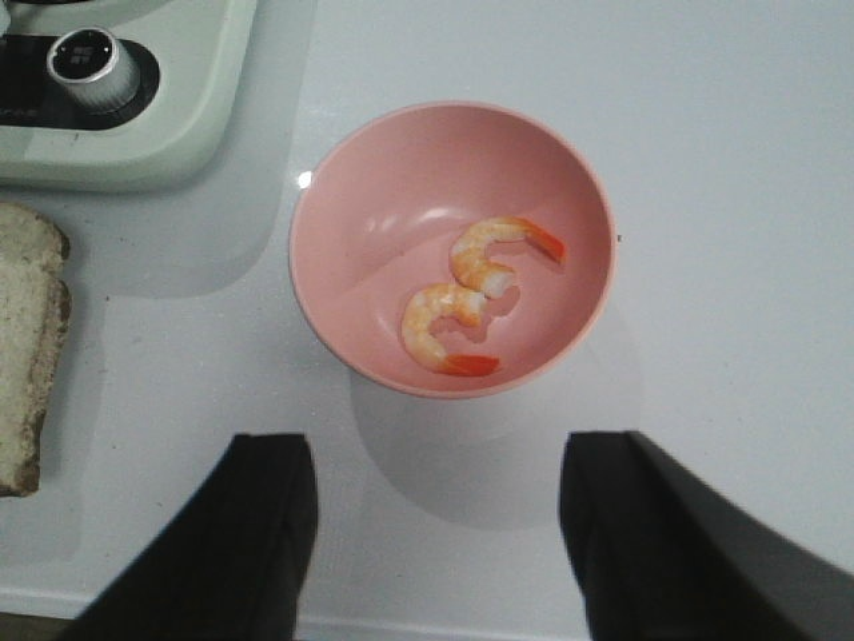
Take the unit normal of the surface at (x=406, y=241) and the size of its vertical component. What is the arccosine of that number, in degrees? 21°
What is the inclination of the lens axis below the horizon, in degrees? 70°
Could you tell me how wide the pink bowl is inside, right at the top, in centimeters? 13 cm
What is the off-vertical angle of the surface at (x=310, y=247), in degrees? 27°
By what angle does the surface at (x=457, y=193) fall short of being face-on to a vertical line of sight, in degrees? 53°
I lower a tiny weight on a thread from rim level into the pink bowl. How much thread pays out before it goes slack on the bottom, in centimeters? 5 cm
